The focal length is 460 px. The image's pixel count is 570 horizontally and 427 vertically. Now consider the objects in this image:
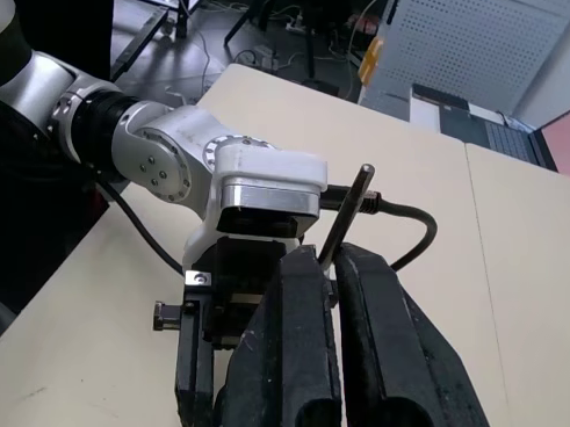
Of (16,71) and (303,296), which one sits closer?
(303,296)

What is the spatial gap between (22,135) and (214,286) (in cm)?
22.4

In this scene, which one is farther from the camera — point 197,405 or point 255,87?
point 255,87

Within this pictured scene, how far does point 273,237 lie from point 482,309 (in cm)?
32.9

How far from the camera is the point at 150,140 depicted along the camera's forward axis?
0.938 ft

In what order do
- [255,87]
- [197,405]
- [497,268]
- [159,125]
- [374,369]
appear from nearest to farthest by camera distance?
[374,369]
[197,405]
[159,125]
[497,268]
[255,87]

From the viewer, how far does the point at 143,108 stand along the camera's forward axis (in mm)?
307

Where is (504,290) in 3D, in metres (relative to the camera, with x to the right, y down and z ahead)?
(0.233, 0.082, 0.485)

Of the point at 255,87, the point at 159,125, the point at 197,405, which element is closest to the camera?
the point at 197,405

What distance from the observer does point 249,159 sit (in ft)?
0.613

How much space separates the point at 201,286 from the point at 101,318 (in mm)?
176

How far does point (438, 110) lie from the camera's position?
1.115 m

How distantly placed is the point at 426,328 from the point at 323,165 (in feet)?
0.436

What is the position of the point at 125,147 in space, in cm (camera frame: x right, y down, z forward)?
(-10.5, -4.4, 30.0)

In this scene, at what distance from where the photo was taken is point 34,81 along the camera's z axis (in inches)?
12.86

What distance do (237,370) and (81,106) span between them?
12.03 inches

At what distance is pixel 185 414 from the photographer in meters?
0.184

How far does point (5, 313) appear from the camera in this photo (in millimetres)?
450

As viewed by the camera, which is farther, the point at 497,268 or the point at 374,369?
the point at 497,268

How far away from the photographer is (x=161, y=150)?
28.3 cm

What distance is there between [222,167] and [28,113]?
0.213m

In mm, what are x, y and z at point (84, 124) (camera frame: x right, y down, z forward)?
(-142, -63, 318)

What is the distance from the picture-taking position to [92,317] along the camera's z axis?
1.108 feet
